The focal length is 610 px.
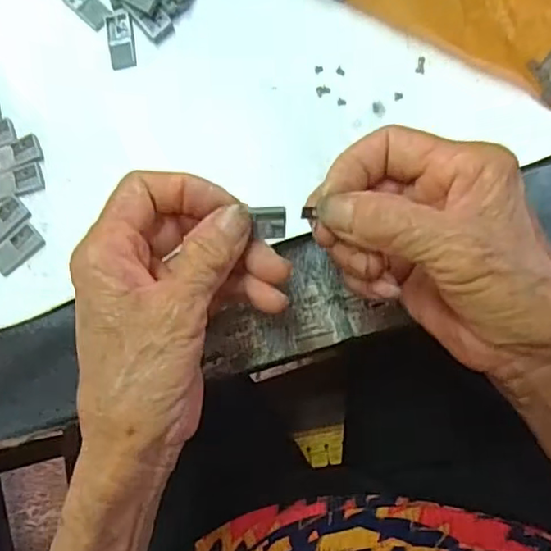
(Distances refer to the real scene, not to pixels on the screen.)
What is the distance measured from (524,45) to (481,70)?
2.4cm

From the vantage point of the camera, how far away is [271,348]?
0.30 metres

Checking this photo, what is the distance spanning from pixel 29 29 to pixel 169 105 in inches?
3.42

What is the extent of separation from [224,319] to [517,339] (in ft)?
0.45

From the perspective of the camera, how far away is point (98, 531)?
0.21 metres

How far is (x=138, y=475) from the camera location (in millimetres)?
216

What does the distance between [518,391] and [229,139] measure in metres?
0.18

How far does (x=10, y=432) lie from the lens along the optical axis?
0.949ft

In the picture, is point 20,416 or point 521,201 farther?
point 20,416

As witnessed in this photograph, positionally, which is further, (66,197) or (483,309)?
(66,197)

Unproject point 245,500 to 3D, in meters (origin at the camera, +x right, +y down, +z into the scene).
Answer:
(-0.021, 0.160, 0.419)

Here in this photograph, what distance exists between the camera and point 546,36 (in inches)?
12.82

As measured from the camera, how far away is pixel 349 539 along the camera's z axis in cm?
30.3

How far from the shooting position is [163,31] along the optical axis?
1.083 ft

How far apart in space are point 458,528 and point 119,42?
31.3 centimetres

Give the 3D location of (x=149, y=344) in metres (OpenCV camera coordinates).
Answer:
(-0.044, 0.024, 0.209)

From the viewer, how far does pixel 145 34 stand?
33.0cm

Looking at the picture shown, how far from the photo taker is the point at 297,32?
331 millimetres

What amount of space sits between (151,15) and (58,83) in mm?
59

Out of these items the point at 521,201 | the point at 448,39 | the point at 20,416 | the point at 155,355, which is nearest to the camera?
the point at 155,355

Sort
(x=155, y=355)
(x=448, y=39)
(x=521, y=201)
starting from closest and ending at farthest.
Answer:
(x=155, y=355) → (x=521, y=201) → (x=448, y=39)

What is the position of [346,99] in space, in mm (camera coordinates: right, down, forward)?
(35, -87, 323)

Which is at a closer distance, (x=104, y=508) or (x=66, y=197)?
(x=104, y=508)
